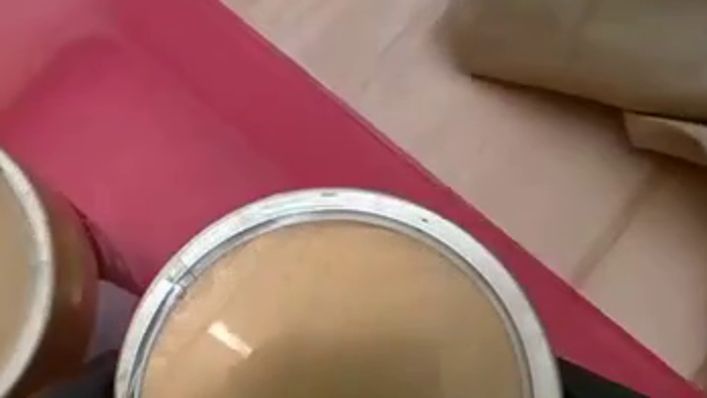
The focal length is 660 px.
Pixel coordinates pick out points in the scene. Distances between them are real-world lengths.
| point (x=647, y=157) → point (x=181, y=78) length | 16.0 cm |
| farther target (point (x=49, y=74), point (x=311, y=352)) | point (x=49, y=74) |
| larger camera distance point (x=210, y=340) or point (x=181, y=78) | point (x=181, y=78) |
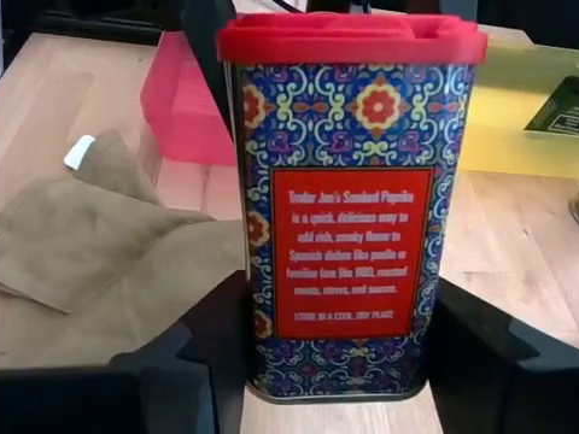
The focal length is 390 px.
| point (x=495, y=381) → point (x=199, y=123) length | 31.9 cm |
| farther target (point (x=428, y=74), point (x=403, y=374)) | point (x=403, y=374) |
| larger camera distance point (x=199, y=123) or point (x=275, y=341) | point (x=199, y=123) |
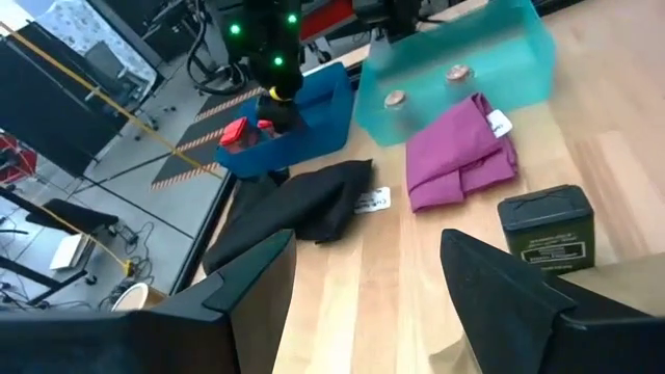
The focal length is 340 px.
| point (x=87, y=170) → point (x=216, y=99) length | 238.3 cm |
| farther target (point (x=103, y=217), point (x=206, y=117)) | point (x=206, y=117) |
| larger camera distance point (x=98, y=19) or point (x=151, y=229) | point (x=98, y=19) |
